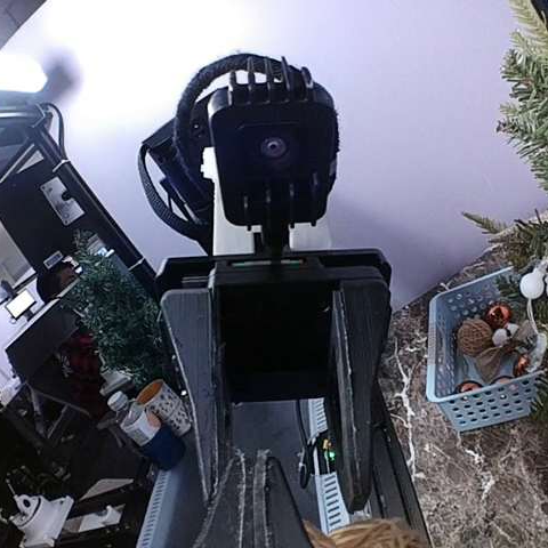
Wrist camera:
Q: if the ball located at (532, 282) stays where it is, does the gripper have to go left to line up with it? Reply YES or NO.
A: NO
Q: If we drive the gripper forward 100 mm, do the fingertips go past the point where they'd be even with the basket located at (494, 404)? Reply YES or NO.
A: NO
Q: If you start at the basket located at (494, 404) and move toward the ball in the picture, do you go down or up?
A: up
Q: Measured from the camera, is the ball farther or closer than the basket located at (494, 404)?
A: closer
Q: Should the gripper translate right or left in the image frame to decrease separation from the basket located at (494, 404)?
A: right
